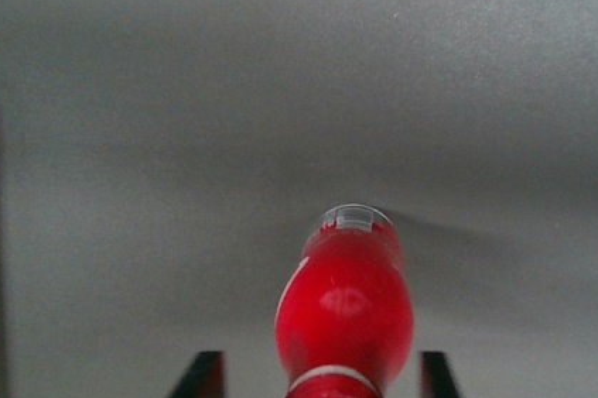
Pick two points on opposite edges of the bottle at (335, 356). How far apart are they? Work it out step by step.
Physical size ≈ 4.1 cm
Edge pixels: (279, 356), (407, 356)
Size in the image = 407 - 279 = 128 px
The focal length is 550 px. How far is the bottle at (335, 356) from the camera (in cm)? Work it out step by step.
Depth = focal length · physical size / size in the image = 550 · 4.1 / 128 = 17.6 cm
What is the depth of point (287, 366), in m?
0.163
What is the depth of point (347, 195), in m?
0.300
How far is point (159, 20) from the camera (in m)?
0.288
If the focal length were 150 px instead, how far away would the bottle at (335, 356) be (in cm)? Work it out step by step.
Depth = focal length · physical size / size in the image = 150 · 4.1 / 128 = 4.8 cm
